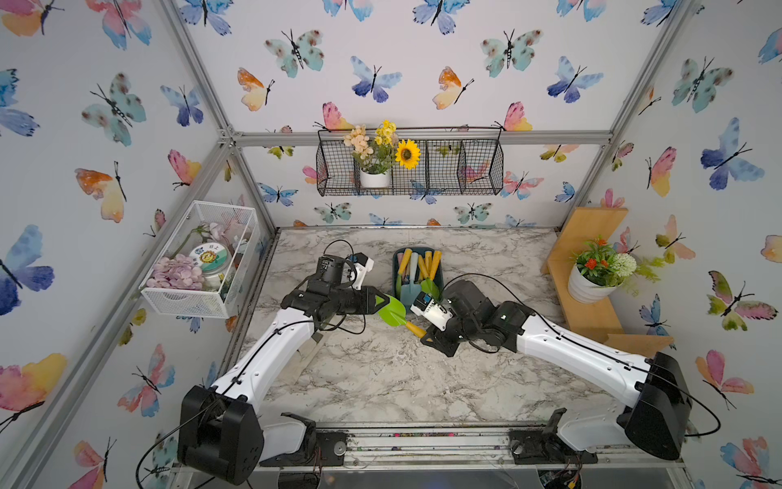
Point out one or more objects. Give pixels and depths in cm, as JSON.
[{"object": "round green tin", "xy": [212, 258], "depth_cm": 66.6}, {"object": "white wire mesh basket", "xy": [204, 266], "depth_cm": 65.4}, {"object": "red flower plant white pot", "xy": [595, 273], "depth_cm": 83.2}, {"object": "pink artificial flowers", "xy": [180, 272], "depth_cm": 60.8}, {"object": "sunflower bouquet white pot", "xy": [377, 151], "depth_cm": 87.8}, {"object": "wooden zigzag shelf", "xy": [571, 227], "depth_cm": 91.9}]
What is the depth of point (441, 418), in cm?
80.1
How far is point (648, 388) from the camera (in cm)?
41.3
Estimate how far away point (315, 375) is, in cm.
87.0
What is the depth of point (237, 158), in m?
0.99
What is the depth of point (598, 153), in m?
1.00
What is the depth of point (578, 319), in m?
0.91
